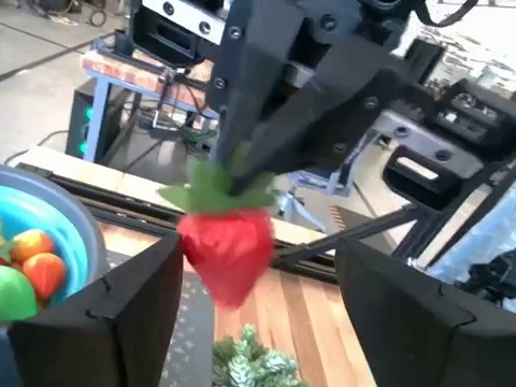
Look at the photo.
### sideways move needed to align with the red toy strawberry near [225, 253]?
The TCP must translate sideways to align with the red toy strawberry near [225, 253], by 0.011 metres left.

